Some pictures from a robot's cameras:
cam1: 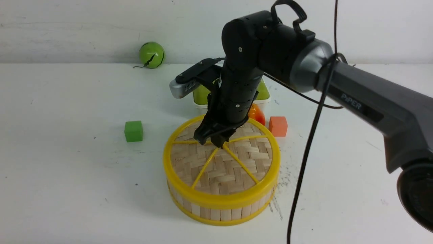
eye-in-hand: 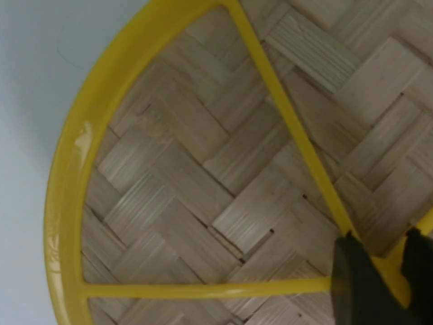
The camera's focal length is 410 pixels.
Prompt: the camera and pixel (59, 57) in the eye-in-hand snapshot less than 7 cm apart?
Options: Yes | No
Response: No

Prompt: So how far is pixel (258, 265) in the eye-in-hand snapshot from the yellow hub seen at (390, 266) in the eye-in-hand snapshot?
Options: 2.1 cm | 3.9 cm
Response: 3.9 cm

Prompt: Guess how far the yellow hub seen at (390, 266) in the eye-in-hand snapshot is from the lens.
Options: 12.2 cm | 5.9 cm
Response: 12.2 cm

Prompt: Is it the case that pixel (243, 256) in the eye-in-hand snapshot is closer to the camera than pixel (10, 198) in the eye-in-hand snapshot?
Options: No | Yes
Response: Yes

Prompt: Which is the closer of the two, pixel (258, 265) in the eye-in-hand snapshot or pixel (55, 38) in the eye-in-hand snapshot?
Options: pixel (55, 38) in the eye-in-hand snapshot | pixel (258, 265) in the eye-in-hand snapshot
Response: pixel (258, 265) in the eye-in-hand snapshot

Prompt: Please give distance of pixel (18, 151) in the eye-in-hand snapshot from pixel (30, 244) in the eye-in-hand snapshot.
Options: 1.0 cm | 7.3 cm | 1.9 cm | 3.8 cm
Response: 3.8 cm

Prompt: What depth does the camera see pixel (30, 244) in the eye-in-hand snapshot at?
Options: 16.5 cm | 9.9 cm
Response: 16.5 cm

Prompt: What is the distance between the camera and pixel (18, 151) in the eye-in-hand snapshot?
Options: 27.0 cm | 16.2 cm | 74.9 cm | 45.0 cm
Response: 16.2 cm

